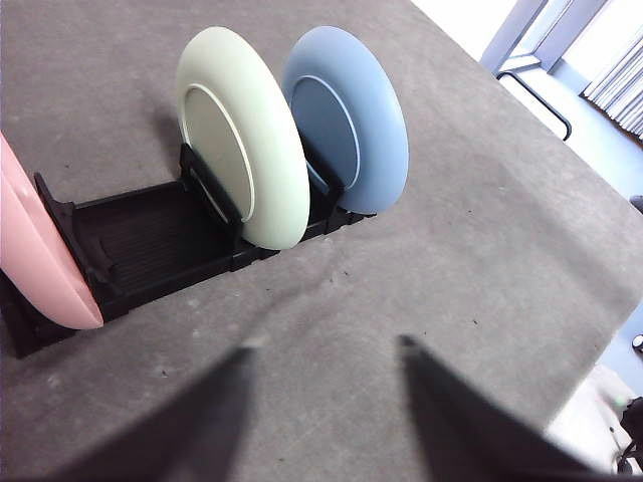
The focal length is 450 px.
The spot at pixel column 281, row 400 sits forty centimetres from the camera.
distance from the spot at pixel column 174, row 157 to the spot at pixel column 452, row 370 is roughly thirty-nine centimetres
Looking through the camera, the spot at pixel column 174, row 157 is about fifty-three centimetres away.
From the spot at pixel column 367, row 154 to the spot at pixel column 281, row 400 it is twenty-three centimetres.
